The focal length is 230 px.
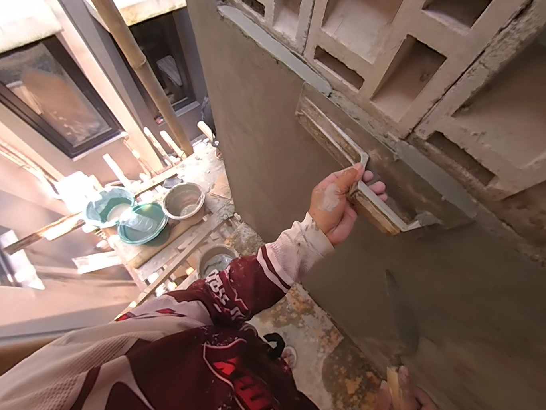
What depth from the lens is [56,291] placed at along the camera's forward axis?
1323 mm

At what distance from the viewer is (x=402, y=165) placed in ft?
1.04

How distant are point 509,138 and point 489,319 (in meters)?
0.30

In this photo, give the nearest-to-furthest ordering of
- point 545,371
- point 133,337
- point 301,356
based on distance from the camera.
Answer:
1. point 133,337
2. point 545,371
3. point 301,356

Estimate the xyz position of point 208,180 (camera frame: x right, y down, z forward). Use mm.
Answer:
(-436, -169, 1569)

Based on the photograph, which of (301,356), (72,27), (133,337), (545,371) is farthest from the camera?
(72,27)

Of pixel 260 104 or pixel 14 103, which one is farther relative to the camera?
pixel 14 103

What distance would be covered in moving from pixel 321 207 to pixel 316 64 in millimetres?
222

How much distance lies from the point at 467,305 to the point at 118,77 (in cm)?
292.7

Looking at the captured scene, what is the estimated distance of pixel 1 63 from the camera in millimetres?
1596

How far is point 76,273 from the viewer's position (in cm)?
168.4

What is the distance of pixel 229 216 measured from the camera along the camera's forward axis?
1.48m

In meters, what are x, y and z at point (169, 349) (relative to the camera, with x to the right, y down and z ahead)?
(-0.102, 0.143, 0.229)

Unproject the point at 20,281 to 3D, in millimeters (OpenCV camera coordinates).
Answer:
(-1386, 422, 1272)

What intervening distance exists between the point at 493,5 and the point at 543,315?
1.206 ft

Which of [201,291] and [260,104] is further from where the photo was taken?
[260,104]

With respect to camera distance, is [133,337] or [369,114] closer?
[133,337]

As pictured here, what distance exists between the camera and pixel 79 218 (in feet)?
4.53

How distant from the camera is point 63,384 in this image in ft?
0.55

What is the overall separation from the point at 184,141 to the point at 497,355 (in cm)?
159.0

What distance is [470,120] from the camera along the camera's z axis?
0.26 meters

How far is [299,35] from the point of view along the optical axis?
35.1cm

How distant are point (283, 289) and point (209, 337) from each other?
129mm
